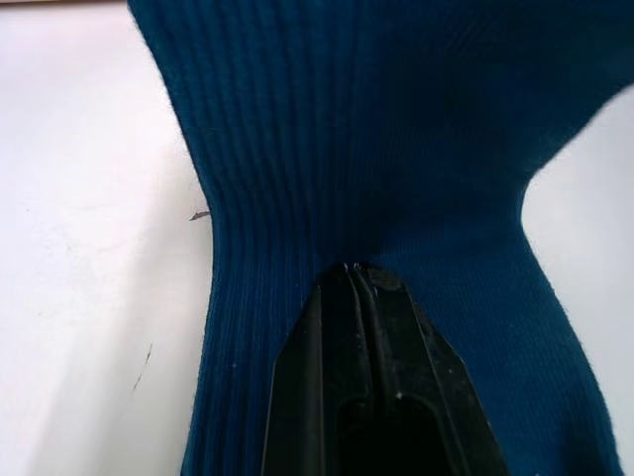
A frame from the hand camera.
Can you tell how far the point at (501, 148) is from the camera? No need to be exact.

approx. 3 in

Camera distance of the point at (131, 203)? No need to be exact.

approx. 5 in

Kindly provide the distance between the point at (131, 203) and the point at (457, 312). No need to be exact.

approx. 4 in

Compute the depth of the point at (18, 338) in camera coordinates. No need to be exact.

approx. 4 in

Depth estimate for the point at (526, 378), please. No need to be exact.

approx. 3 in

